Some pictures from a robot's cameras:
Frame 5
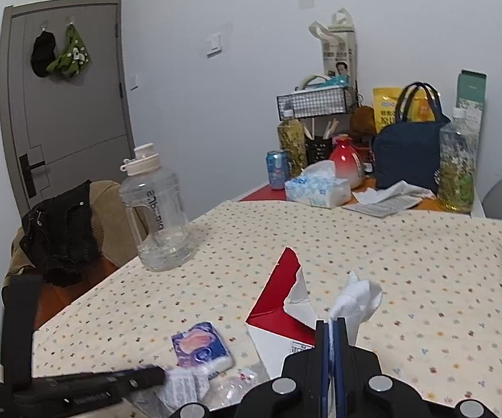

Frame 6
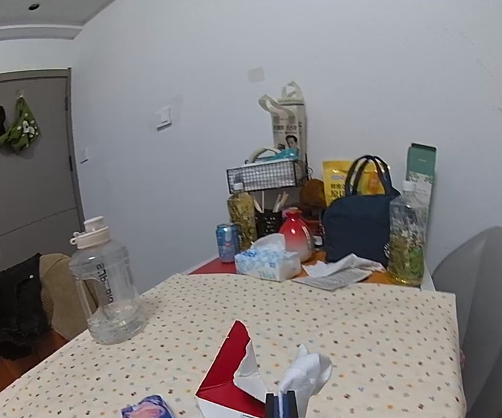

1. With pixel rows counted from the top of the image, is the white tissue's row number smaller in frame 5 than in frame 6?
yes
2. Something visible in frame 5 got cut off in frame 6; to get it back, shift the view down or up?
down
